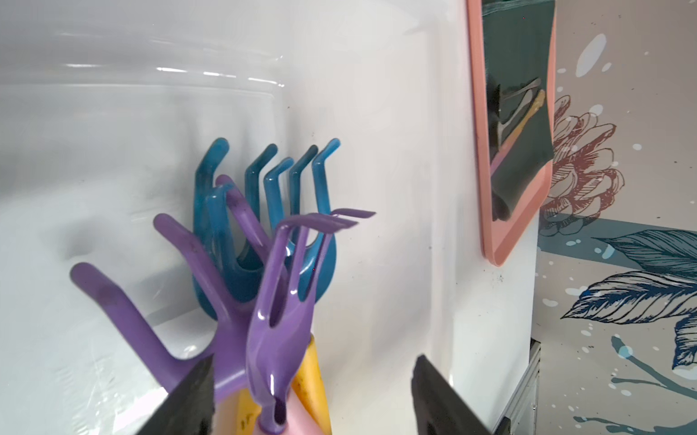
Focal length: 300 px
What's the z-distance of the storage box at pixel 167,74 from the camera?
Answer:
It's 12.8 cm away.
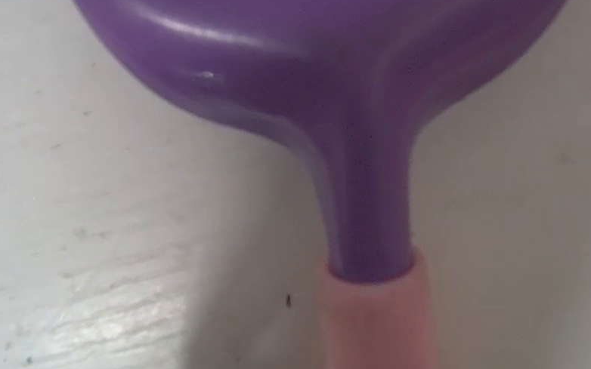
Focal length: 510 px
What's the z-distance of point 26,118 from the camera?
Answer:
It's 9.0 cm away.
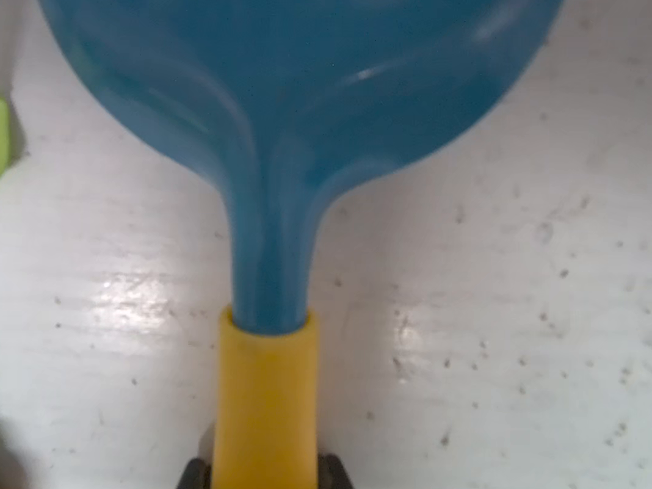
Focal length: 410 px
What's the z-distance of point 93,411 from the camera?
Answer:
It's 8.5 cm away.
